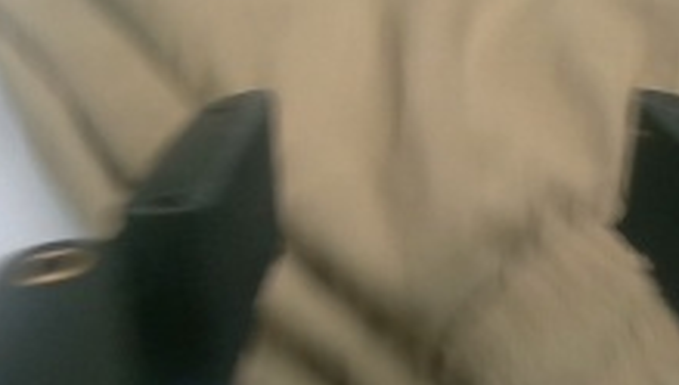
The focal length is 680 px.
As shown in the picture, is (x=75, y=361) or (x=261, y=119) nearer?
(x=75, y=361)

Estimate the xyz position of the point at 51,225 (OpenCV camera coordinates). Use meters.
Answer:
(-0.080, 0.009, 0.201)

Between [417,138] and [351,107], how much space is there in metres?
0.023

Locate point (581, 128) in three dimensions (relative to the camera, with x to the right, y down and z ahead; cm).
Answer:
(7.4, -1.9, 19.8)

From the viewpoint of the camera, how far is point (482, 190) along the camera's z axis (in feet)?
0.582

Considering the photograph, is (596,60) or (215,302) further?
(596,60)

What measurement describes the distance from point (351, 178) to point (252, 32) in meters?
0.063

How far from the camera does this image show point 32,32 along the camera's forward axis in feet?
0.703

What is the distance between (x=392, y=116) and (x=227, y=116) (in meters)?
0.101

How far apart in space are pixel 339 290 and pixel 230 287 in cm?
8.7

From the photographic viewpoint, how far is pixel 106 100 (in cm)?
20.0

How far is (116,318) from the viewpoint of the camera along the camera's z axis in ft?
0.225

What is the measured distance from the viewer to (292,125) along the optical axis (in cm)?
19.4

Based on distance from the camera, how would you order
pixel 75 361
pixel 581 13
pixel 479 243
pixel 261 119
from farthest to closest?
pixel 581 13 > pixel 479 243 > pixel 261 119 > pixel 75 361

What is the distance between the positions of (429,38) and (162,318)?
0.158 metres

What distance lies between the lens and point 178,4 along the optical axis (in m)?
0.217

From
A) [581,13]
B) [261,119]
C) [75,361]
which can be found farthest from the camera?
[581,13]

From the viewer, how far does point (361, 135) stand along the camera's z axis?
19.3 cm

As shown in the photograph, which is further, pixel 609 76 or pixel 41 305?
pixel 609 76

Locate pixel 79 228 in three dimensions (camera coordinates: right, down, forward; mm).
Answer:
(-72, 10, 200)

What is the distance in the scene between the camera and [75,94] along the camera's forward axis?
204 millimetres

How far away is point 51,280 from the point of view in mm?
75
